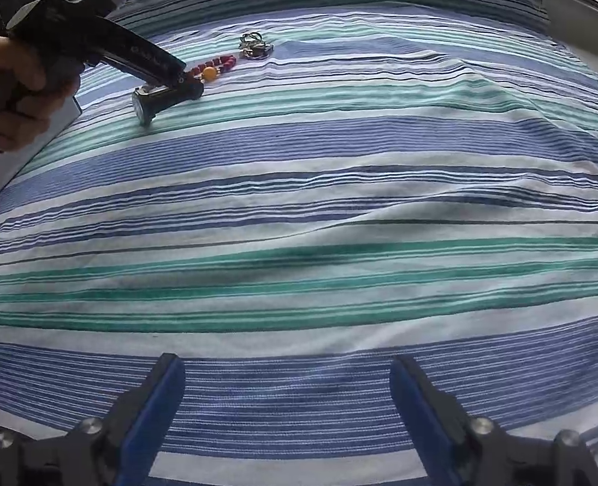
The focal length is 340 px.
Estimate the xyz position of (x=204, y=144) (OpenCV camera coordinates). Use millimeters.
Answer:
(-80, -86, 273)

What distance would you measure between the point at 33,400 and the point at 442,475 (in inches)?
9.02

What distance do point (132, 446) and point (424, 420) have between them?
78 mm

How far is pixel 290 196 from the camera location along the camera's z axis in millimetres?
225

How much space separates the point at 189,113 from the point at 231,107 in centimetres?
4.5

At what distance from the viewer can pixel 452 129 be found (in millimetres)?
258

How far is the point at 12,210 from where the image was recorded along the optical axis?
266 mm

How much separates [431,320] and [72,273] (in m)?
0.24

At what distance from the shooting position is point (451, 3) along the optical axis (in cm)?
49.4

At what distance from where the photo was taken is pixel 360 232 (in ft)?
0.65

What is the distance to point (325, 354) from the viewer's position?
6.27 inches

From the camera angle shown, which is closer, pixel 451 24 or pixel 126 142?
pixel 126 142

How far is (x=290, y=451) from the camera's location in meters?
0.13

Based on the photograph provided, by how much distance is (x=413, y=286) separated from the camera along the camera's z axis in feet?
0.58

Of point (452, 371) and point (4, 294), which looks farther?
point (4, 294)

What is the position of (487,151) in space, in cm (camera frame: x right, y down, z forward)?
(15.5, -7.7, 23.8)

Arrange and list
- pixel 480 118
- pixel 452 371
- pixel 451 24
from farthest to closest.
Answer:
pixel 451 24 > pixel 480 118 > pixel 452 371

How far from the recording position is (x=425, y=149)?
0.24 metres

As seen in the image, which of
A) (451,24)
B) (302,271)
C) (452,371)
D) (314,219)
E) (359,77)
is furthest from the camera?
(451,24)

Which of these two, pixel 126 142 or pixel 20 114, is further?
pixel 126 142

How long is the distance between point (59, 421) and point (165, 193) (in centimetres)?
17.9

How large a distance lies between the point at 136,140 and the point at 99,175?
5.3cm

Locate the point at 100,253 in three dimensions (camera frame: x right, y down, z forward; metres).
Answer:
(-0.144, 0.006, 0.215)
